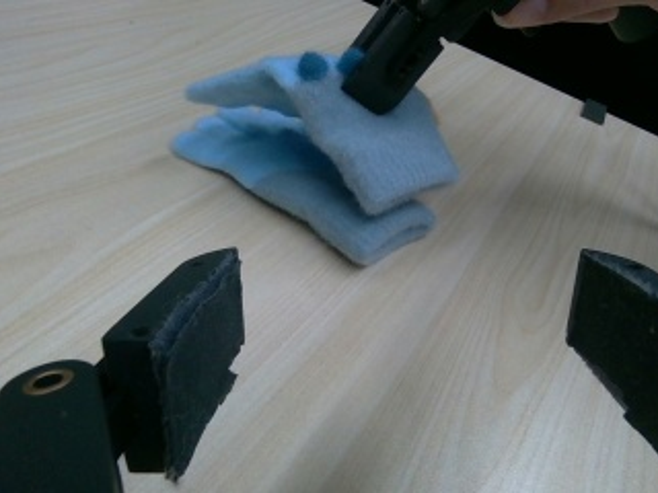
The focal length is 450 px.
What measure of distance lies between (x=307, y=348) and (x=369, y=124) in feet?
0.310

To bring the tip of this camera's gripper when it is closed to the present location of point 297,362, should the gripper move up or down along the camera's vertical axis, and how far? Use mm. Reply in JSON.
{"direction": "down", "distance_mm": 34}

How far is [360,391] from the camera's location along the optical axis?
0.157 m

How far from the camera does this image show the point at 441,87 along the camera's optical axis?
36.1 centimetres

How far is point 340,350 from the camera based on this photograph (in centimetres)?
16.8

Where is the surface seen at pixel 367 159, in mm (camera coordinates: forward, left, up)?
(182, -16, 36)

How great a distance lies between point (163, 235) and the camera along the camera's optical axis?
0.634ft

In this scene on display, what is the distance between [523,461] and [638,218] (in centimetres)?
20.8

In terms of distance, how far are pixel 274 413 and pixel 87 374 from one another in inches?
3.50

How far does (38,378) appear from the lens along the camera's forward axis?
67 millimetres

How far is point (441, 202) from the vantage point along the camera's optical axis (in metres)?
0.247

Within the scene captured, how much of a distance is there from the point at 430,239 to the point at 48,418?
186 millimetres

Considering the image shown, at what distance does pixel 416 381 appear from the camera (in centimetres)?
16.4

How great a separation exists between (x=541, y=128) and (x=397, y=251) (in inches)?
8.48

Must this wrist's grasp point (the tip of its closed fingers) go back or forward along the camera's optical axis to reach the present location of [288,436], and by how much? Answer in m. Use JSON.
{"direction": "forward", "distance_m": 0.030}

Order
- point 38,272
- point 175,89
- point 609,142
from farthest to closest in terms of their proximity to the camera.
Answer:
point 609,142
point 175,89
point 38,272

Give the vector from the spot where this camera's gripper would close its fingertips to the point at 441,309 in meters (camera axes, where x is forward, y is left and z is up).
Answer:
(0.079, -0.029, -0.020)

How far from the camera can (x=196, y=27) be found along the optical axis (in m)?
0.347

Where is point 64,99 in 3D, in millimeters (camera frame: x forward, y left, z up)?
(249, 140, 78)

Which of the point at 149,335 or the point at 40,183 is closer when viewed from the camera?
the point at 149,335

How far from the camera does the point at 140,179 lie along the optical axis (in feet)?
0.705

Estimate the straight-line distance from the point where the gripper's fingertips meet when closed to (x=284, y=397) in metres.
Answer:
0.068

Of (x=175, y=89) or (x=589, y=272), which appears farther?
(x=175, y=89)

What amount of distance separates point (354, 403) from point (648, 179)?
304 mm

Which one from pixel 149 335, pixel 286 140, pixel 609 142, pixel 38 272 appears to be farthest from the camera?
pixel 609 142

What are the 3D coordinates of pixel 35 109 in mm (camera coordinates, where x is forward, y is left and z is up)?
(237, 147, 69)

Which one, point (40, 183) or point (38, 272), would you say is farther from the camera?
point (40, 183)
